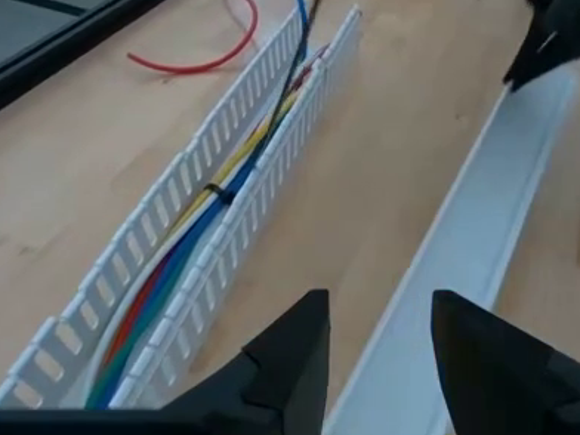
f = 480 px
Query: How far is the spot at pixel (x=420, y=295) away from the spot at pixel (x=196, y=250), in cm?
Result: 13.7 centimeters.
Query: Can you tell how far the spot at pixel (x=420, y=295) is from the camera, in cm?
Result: 27.0 centimeters.
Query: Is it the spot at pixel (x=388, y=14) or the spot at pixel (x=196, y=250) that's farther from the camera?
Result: The spot at pixel (x=388, y=14).
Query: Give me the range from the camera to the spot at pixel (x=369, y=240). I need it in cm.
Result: 30.1 centimeters.
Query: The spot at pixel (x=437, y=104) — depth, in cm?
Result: 39.6 centimeters.
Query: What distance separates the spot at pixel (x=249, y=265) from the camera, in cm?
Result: 28.9 centimeters.
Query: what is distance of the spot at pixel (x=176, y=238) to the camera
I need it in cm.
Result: 30.1 centimeters.
